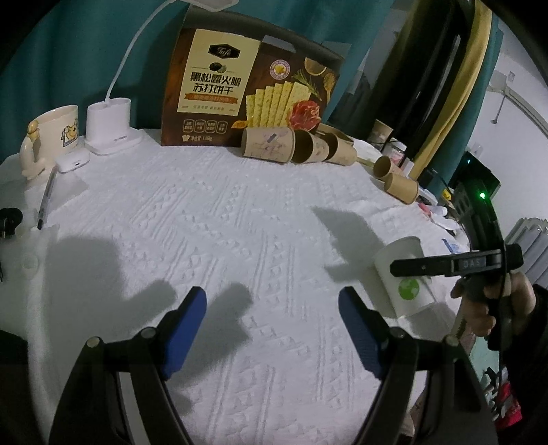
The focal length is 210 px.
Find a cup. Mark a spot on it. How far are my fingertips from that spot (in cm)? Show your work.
Where the fingertips would meet: at (271, 287), depth ≈ 13.1 cm
Cup: at (271, 144), depth ≈ 34.7 cm
Forward = object depth - fingertip depth = 34.7 - 13.1 = 21.6 cm
Right of the fingertips ≈ -0.1 cm
Down from the fingertips ≈ -18.9 cm
Total distance = √(forward² + right² + down²) = √(21.6² + (-0.1)² + (-18.9)²) = 28.7 cm
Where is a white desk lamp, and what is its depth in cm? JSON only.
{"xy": [109, 133], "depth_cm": 25.6}
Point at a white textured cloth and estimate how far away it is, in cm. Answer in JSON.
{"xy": [271, 238], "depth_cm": 24.4}
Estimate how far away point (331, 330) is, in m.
0.180
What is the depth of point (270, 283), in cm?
19.9
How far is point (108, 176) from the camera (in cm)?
22.0
